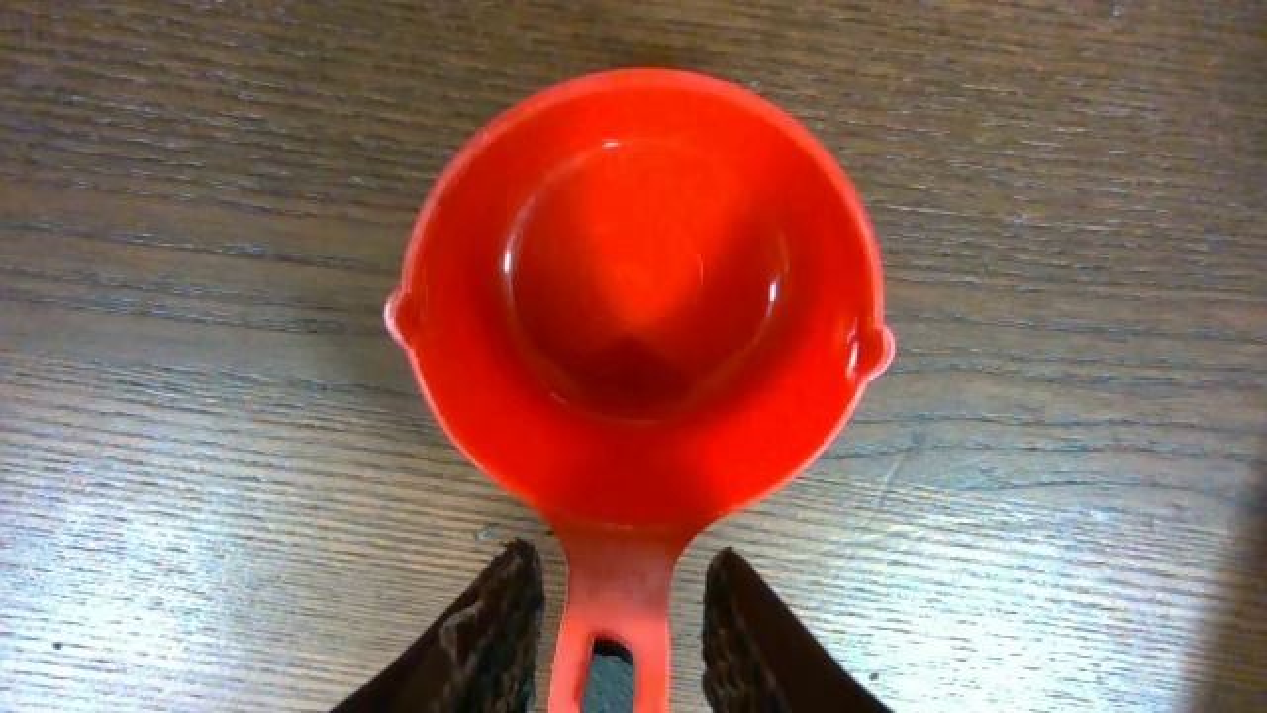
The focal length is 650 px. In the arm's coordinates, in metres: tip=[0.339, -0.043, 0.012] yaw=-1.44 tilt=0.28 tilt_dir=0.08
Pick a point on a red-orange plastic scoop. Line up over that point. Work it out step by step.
Red-orange plastic scoop: at (636, 309)
Where the gripper would land: (628, 583)
Gap right in the image ~ 0.001 m
Gap up in the image ~ 0.039 m
Image right, in the arm's axes = (cos(yaw), sin(yaw)) = (cos(-1.44), sin(-1.44)) = (0.130, -0.991)
Image up, in the arm's axes = (-sin(yaw), cos(yaw)) = (0.991, 0.130)
Move = gap right * image right + gap up * image up = 0.001 * (0.130, -0.991) + 0.039 * (0.991, 0.130) = (0.039, 0.004) m
Goal = tip + move = (0.339, -0.043) + (0.039, 0.004) = (0.378, -0.039) m
Length of the move = sqrt(0.039**2 + 0.004**2) = 0.039 m
Lined up to begin with (within 0.02 m)? 0.039 >= 0.02, so no
